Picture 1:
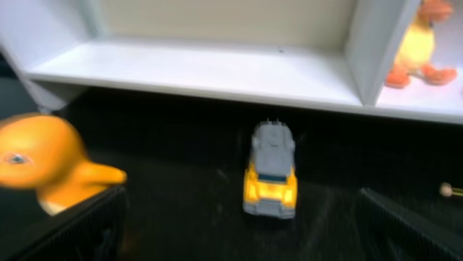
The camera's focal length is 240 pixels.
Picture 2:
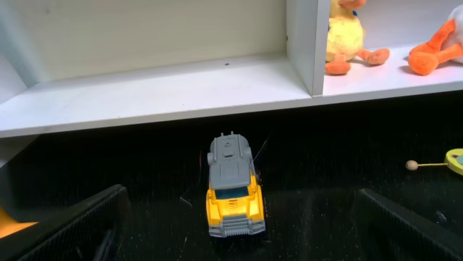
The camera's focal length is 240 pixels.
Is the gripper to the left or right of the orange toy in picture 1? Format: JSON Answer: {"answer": "right"}
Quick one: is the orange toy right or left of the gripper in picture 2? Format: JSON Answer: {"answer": "right"}
